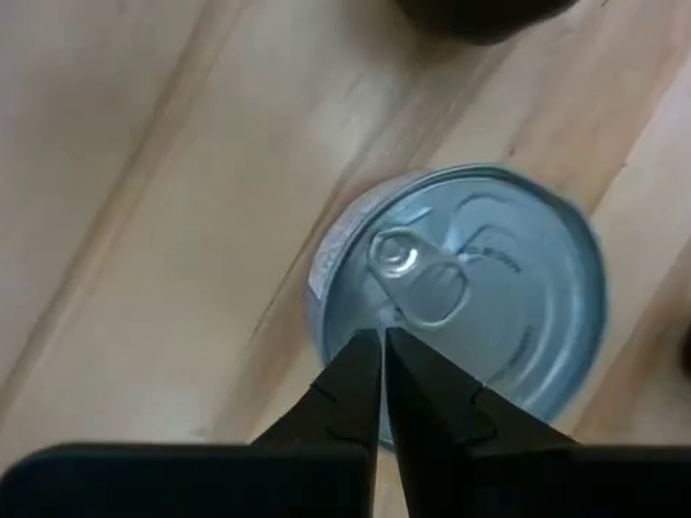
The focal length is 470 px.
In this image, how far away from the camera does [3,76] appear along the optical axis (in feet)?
0.388

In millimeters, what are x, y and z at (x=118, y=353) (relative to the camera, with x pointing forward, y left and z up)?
(138, 68, -28)

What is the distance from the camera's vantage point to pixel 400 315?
0.128 metres

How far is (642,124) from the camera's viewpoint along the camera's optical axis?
0.164 meters

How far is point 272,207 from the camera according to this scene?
140mm

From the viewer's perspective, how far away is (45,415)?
5.40 inches

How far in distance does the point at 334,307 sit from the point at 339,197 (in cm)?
3.7

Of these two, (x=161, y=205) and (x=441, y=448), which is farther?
(x=161, y=205)

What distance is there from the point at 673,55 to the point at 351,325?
0.146 meters

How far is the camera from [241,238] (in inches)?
5.51

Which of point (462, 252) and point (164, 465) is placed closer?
point (164, 465)

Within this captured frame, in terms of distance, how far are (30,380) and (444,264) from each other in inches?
4.89

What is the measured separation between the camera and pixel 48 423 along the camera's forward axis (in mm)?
138

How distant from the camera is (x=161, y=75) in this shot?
0.416 feet

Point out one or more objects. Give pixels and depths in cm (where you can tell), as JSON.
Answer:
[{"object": "tin can", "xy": [459, 302], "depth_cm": 13.0}, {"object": "pull ring", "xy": [425, 282]}]

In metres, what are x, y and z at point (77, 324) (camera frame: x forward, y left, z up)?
(0.134, 0.078, -0.019)

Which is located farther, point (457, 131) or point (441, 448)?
point (457, 131)

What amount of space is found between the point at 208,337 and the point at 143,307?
0.021m
